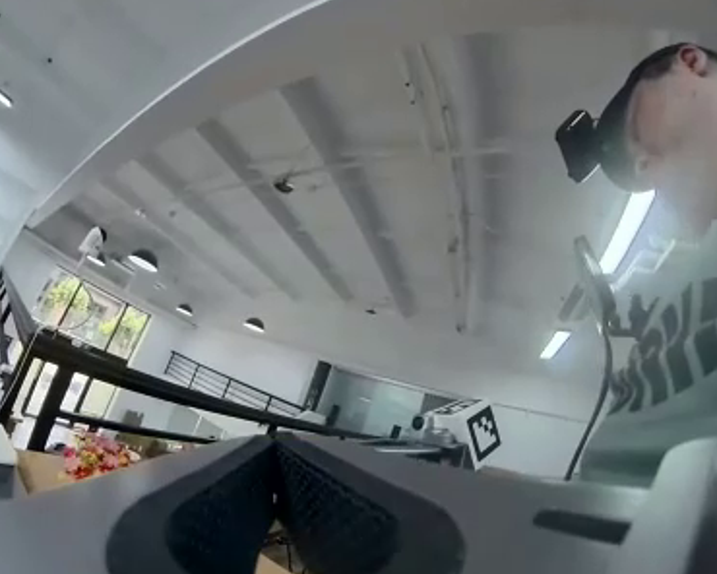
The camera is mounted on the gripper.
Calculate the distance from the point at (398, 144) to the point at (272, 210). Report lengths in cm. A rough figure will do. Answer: 223 centimetres or so.
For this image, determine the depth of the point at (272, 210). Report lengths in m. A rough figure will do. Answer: The camera is 4.24 metres from the point at (272, 210).
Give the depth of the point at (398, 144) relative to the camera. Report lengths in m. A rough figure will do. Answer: About 2.82 metres.
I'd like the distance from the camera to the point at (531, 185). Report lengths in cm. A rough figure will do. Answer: 265 centimetres or so.
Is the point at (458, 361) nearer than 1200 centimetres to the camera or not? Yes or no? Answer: Yes
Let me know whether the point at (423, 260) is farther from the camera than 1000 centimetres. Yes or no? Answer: No
